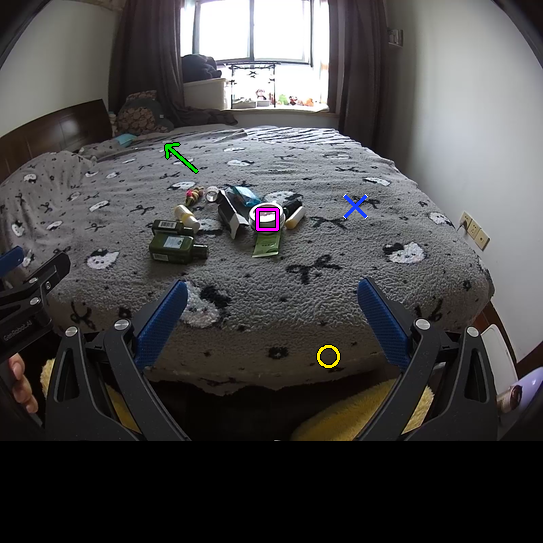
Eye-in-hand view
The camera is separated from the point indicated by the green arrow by 1091 mm.
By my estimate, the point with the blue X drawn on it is 503 mm from the camera.
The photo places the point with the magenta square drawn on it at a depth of 381 mm.
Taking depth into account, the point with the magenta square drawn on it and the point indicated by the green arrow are 1055 mm apart.
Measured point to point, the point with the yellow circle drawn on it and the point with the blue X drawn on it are 371 mm apart.
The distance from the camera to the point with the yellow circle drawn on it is 251 mm.
